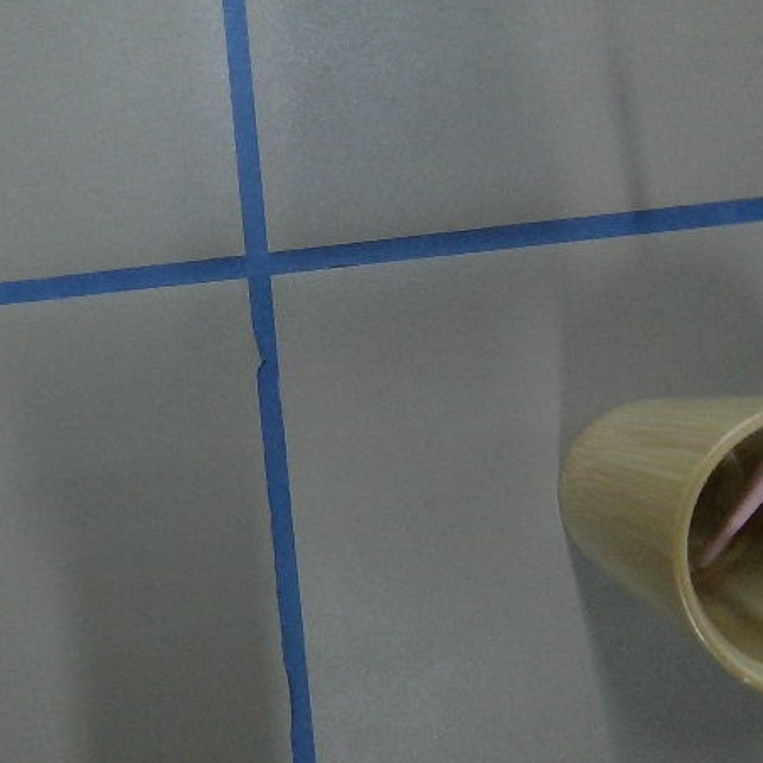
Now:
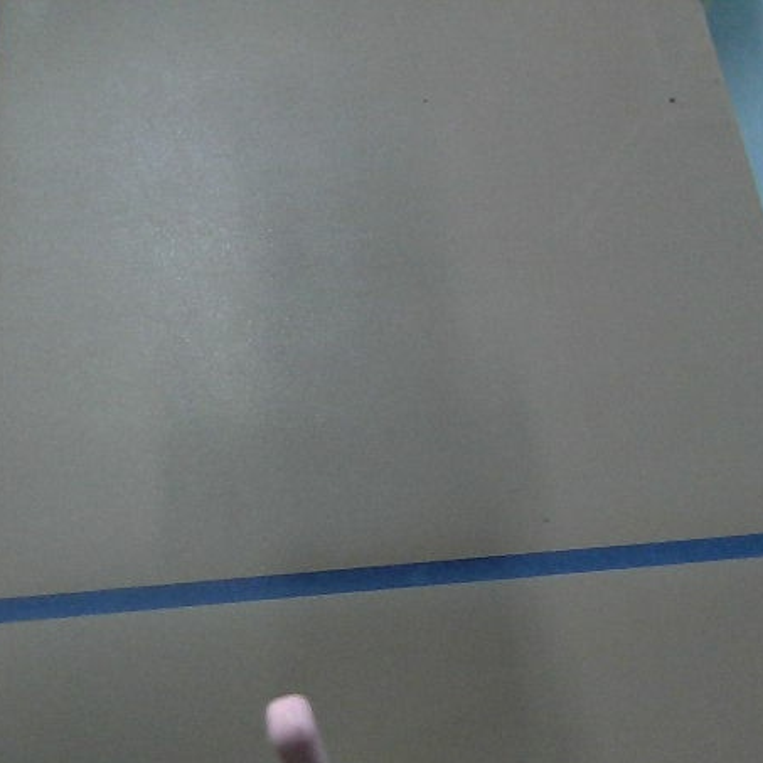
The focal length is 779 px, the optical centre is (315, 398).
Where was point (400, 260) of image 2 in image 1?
out of view
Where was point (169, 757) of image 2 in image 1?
[480, 384]
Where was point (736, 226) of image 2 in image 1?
out of view
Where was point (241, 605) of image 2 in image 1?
[542, 247]
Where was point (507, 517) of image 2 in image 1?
out of view
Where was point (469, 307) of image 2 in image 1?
out of view
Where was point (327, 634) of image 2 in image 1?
[628, 272]
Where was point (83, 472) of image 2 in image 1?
[374, 121]
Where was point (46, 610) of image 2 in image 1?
[353, 257]
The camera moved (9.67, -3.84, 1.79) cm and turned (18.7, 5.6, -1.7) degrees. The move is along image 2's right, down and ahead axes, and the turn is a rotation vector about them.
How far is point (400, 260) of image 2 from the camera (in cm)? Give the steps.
Same point in image 1: out of view, so can't triangulate
Depth by eye ≈ 38.5 cm
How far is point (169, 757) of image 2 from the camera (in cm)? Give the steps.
Same point in image 1: (480, 384)
Lens distortion: small
Corrected for the turn = (480, 384) rotated by (-18.7, -5.6, 1.7) degrees = (404, 648)
Disparity in x = 404 − 169 = 235 px
Pixels from centre = 404 − 315 = 89 px
Depth = (focal length × move right − pixels from centre × move ahead) / disparity = (779 × 9.67 − 89 × 1.79) / 235 = (7532.93 − 159.31) / 235 = 7373.62 / 235 = 31.4 cm
